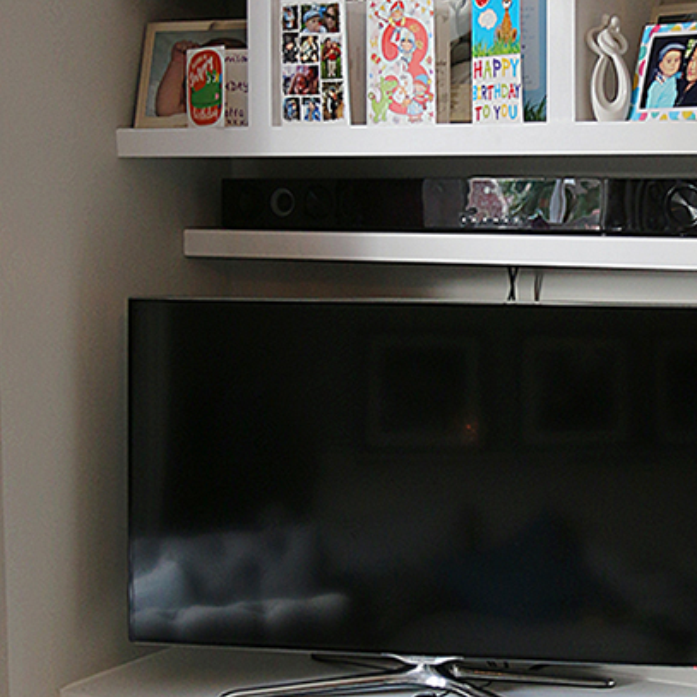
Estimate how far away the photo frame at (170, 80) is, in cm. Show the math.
Edges: (142, 47), (245, 47)
Real size ≈ 16.5 cm
Apparent size = 245 - 142 = 103 px
Focal length ≈ 1690 px
Depth = focal length * real size / apparent size = 1690 * 16.5 / 103 = 270.7 cm
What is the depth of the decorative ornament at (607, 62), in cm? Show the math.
Edges: (606, 15), (612, 121)
Real size ≈ 14.8 cm
Apparent size = sqrt((612 - 606)^2 + (121 - 15)^2) = 106 px
Depth = focal length * real size / apparent size = 1690 * 14.8 / 106 = 236.0 cm
